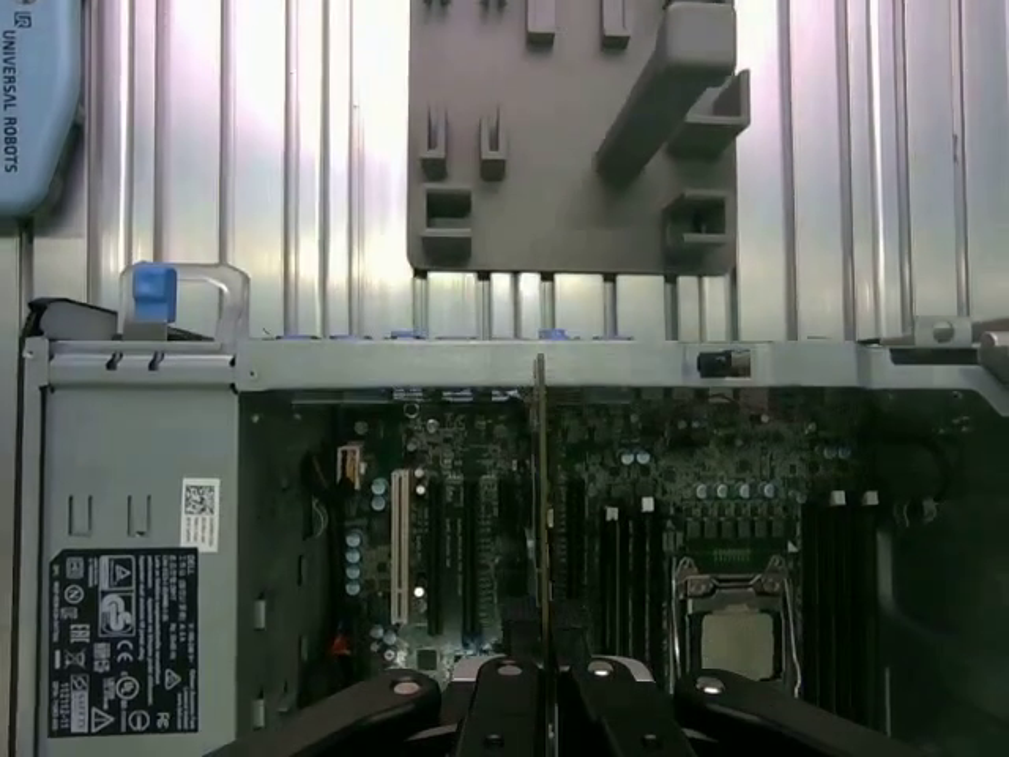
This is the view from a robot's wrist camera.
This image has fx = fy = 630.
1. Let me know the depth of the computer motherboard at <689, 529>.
369 mm
